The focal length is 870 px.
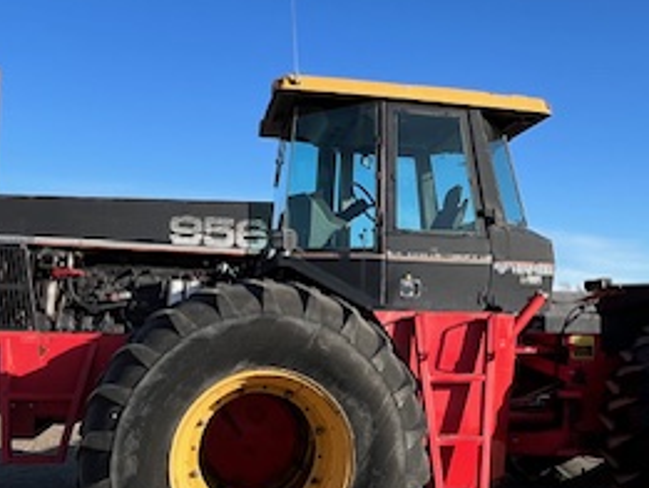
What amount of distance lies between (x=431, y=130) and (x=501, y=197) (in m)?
0.62

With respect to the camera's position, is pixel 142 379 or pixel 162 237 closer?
pixel 142 379

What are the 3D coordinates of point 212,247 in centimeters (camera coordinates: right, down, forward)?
(-69, 3, 546)

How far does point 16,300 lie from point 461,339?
2.60 m

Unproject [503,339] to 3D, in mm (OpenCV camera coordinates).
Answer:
(1060, 567, 5104)

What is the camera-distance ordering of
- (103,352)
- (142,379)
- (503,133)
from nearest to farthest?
1. (142,379)
2. (103,352)
3. (503,133)

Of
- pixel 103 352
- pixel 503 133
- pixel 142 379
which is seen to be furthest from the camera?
pixel 503 133

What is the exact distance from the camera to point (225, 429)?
4.73 m

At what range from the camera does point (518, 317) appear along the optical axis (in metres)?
5.35

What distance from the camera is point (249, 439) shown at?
474 centimetres

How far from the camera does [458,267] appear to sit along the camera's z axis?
524 centimetres

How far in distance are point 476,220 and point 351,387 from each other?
1632 millimetres

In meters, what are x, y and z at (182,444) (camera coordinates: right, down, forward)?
(-0.67, 0.96, 4.23)

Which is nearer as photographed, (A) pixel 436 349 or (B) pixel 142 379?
(B) pixel 142 379

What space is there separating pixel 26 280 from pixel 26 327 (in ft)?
0.90

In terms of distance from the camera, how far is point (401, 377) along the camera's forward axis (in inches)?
172

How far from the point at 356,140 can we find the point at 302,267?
2.86 ft

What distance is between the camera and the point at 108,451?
4.03 m

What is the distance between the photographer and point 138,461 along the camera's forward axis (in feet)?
13.3

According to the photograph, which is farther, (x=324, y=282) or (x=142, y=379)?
(x=324, y=282)

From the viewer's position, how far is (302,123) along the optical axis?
5.58 m

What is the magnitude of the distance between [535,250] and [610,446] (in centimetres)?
131

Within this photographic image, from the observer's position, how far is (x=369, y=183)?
5332 millimetres
